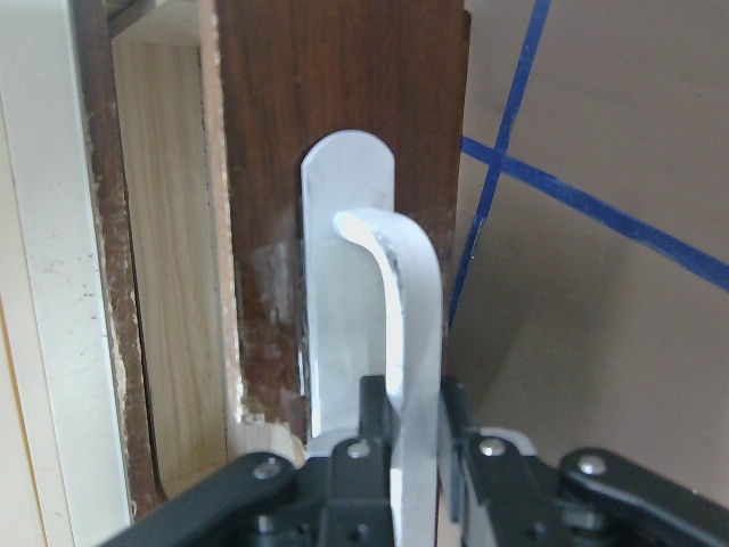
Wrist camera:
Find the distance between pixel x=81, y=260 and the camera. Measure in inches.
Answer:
roughly 9.0 inches
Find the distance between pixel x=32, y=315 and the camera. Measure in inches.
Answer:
roughly 8.9 inches
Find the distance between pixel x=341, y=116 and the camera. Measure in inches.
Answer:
roughly 5.2 inches
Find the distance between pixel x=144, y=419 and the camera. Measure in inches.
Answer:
roughly 10.2 inches
